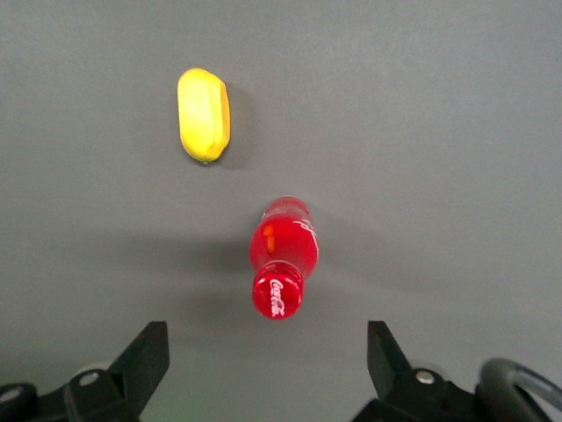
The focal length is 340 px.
Is the spot at pixel 529,363 more remote from the camera than the spot at pixel 219,112? Write 1 for yes and 0 for no.
1
Is the spot at pixel 105,45 more remote from the camera than the spot at pixel 517,308? Write 1 for yes and 0 for no.
0
What's the distance from my viewpoint to the spot at pixel 431,77? In mm, please.
321mm
